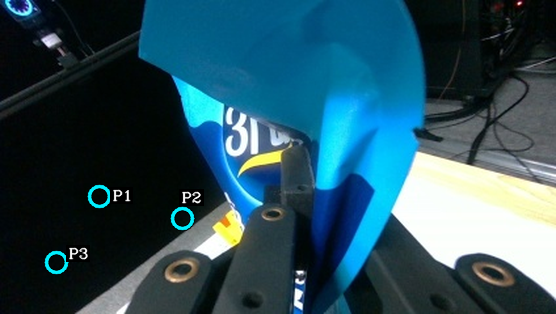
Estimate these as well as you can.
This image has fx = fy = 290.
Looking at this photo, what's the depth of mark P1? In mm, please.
Mark P1 lies at roughly 1063mm from the camera.
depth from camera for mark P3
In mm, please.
From where the picture was taken, mark P3 is about 1056mm away.
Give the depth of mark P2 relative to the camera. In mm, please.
The camera is separated from mark P2 by 1309mm.
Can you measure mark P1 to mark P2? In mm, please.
Measured in 3D, the distance from mark P1 to mark P2 is 369mm.
